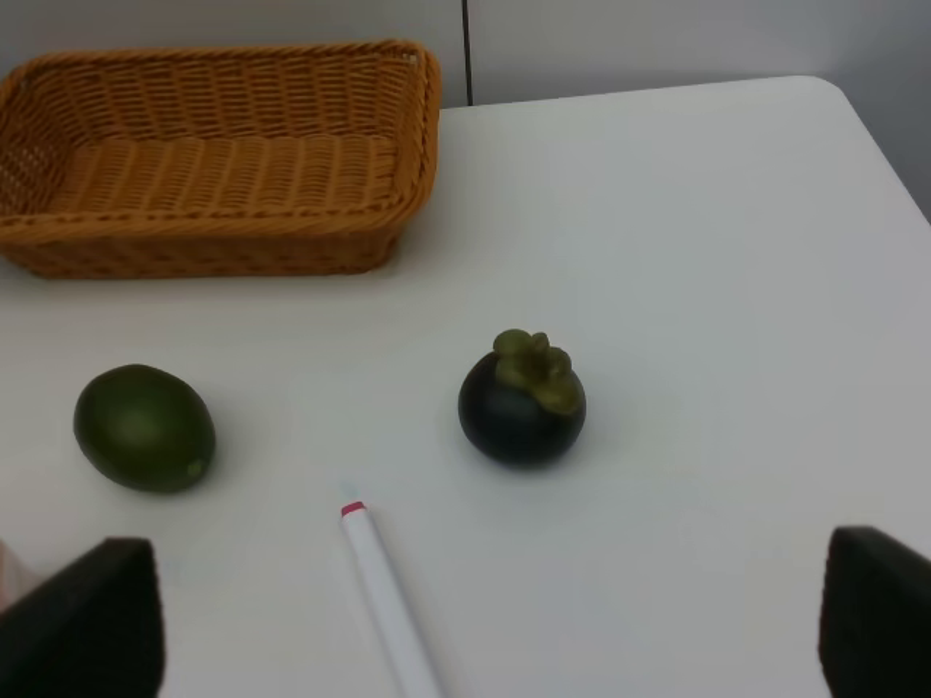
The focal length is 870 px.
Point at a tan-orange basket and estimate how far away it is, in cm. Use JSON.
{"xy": [220, 240], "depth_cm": 50.0}
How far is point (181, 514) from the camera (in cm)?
43.3
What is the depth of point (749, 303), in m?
0.50
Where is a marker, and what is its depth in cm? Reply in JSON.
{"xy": [390, 596], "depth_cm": 38.2}
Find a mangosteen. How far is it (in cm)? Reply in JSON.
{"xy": [522, 400], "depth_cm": 40.3}
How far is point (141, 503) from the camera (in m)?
0.44
